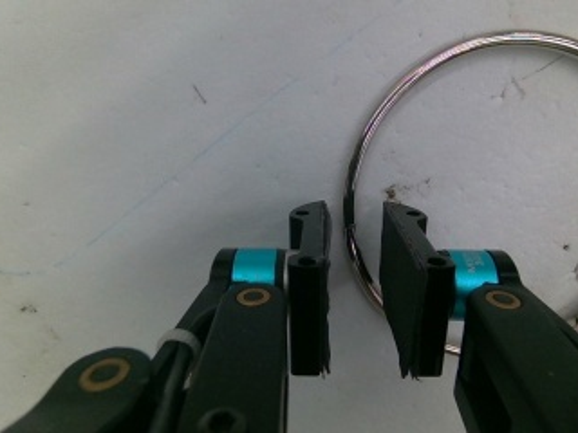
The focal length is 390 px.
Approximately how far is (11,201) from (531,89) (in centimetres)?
14.6

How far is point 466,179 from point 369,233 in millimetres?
30

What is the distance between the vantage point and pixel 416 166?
0.10 metres

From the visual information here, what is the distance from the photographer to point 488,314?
0.193ft

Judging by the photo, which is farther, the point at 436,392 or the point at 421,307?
the point at 436,392

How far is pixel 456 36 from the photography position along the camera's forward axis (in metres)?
0.10

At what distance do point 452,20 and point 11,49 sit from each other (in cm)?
11.3

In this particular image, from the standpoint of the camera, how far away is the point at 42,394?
0.13 m

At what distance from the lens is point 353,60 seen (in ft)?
0.32

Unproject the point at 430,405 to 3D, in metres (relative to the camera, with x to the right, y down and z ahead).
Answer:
(0.046, 0.061, 0.123)

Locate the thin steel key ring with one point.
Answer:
(512, 170)

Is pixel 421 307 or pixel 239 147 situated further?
pixel 239 147

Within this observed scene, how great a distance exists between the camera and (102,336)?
126mm

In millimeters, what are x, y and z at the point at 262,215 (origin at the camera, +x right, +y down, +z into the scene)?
(-7, 0, 111)

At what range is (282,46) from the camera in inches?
3.91

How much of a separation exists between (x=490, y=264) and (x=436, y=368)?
0.072 feet

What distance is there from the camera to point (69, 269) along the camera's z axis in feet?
0.40
